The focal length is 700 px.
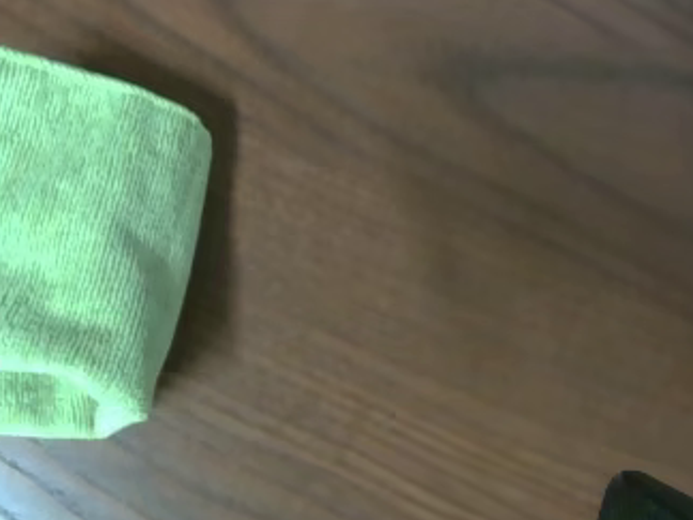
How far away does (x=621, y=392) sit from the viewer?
288mm

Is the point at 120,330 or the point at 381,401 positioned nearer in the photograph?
the point at 120,330

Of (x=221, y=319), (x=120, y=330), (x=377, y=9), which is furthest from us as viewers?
(x=377, y=9)

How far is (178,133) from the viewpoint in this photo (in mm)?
241

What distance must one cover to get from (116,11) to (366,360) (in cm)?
17.6

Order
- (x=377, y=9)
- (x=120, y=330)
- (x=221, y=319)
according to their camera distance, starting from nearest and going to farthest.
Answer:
(x=120, y=330) < (x=221, y=319) < (x=377, y=9)

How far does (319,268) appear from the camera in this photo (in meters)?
0.279

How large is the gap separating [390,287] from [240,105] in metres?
0.096

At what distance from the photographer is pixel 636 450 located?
285mm

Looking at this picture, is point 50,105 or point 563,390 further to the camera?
point 563,390

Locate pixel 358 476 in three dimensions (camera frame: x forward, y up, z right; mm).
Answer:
(271, -84, 4)

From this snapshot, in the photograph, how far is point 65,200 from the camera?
0.721 feet

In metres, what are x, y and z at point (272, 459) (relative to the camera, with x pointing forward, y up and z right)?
(0.267, -0.077, -0.029)

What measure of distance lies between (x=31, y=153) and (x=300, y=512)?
166mm

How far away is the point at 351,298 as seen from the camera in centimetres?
27.9

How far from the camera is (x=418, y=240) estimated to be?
0.935 ft

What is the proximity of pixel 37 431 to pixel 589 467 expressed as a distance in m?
0.210

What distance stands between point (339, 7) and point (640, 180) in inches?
5.58

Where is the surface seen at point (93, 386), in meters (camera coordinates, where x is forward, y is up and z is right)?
(0.212, -0.040, -0.081)

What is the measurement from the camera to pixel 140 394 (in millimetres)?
220

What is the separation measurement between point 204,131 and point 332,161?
57 mm

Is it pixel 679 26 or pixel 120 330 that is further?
pixel 679 26

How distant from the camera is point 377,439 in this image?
27.3cm
